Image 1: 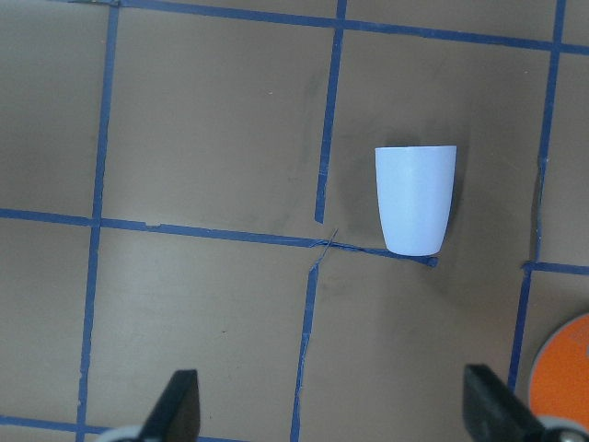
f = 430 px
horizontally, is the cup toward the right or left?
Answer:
Right
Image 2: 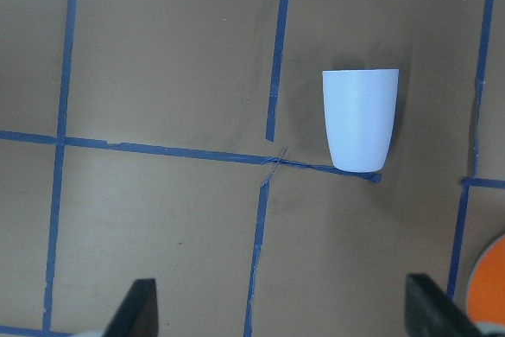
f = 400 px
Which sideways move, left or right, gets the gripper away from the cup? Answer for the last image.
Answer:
Left
